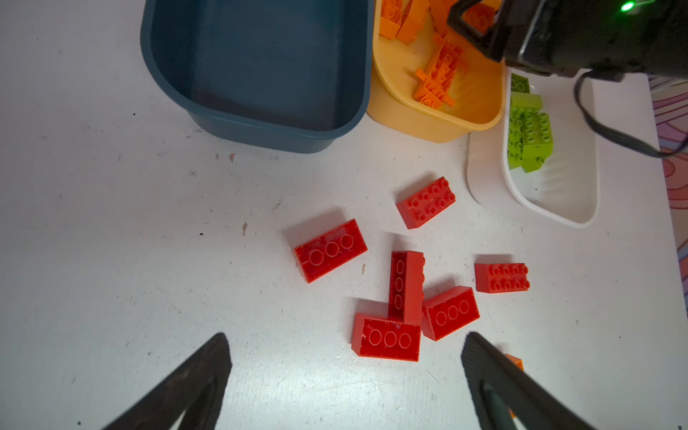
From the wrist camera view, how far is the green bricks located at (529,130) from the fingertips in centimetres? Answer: 37.8 centimeters
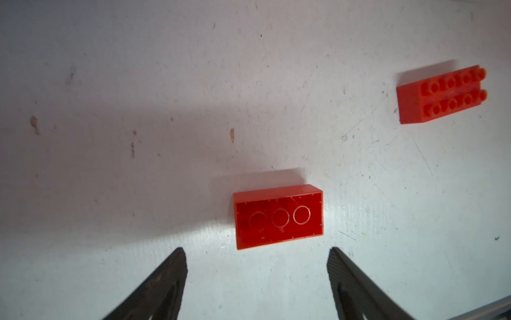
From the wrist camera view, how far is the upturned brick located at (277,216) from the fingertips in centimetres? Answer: 3.7 centimeters
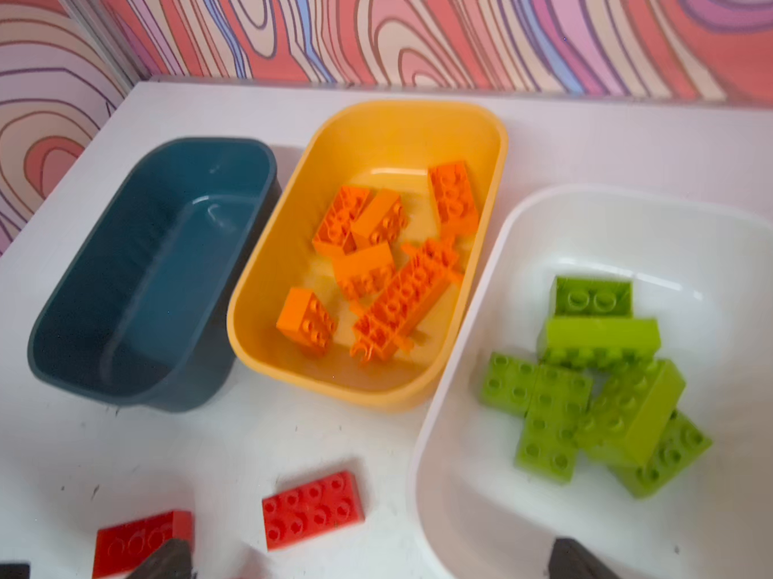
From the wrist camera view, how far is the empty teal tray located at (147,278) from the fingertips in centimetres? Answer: 39.3 centimeters
